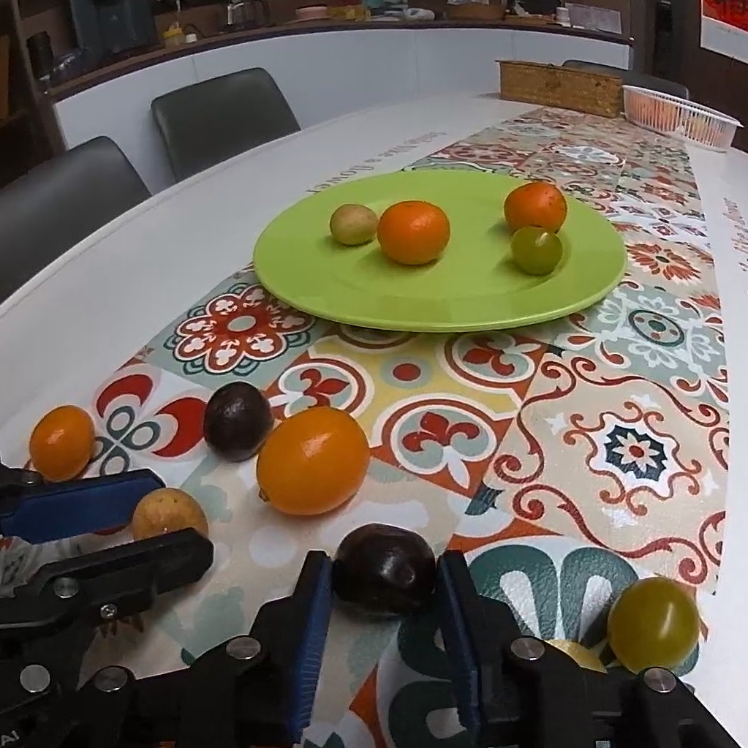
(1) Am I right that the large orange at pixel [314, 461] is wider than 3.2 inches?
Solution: Nope.
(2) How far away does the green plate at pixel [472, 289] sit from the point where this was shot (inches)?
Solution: 8.6 inches.
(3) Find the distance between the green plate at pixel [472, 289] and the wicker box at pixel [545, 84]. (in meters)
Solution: 0.841 meters.
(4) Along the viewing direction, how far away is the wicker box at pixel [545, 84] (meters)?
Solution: 0.664 meters.
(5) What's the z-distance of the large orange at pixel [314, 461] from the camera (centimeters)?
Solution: 13.4 centimeters.
